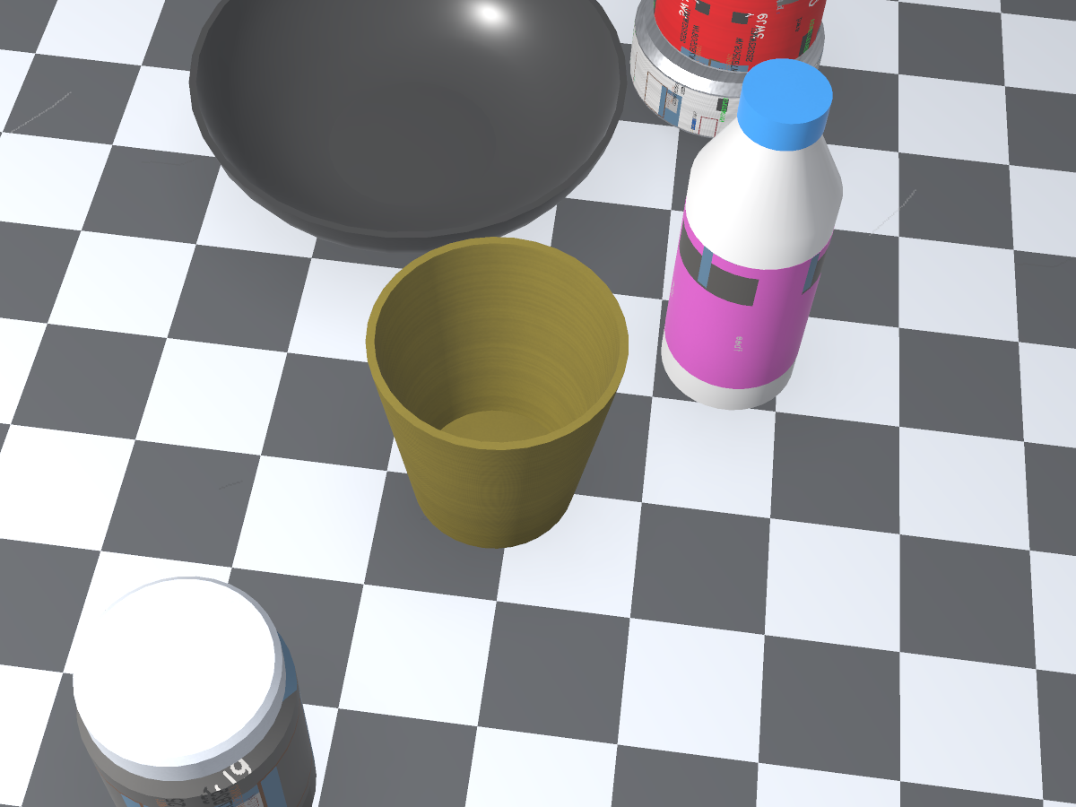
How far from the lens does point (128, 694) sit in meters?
0.464

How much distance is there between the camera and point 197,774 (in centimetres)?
46.2

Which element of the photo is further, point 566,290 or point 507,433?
point 507,433

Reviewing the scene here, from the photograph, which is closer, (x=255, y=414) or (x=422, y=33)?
(x=255, y=414)

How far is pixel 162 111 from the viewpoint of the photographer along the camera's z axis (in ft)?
2.384

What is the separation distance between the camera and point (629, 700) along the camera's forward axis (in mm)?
577

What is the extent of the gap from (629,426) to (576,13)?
7.73 inches

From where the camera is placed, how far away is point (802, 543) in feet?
2.018

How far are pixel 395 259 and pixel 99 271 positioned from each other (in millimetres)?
123

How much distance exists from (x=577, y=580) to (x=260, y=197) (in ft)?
0.639

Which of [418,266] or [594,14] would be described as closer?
[418,266]

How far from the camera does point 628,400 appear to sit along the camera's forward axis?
64.9 centimetres

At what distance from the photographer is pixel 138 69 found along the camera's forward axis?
29.15 inches

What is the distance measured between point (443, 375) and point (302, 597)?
9.8 cm

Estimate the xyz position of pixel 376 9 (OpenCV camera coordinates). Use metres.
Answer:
(-0.074, -0.180, 0.741)

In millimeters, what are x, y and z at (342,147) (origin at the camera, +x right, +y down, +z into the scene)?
(-86, -112, 713)

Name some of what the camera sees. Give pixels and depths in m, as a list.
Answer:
- bottle (753,241): 0.562 m
- jar (193,700): 0.464 m

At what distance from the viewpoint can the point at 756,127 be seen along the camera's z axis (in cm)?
53.7
